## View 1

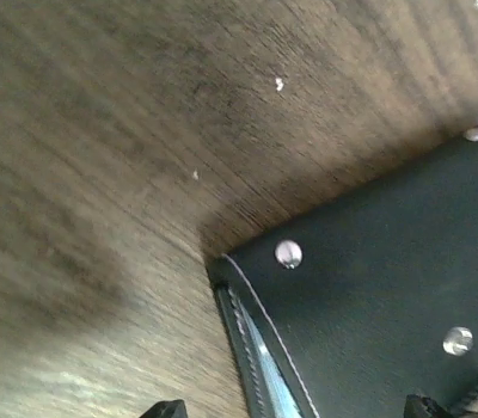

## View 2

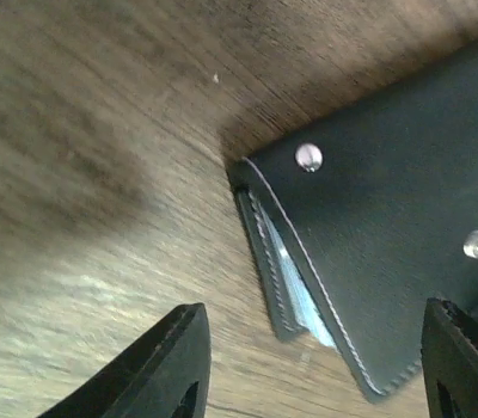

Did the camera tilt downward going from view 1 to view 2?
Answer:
Yes.
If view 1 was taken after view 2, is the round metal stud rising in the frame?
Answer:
No.
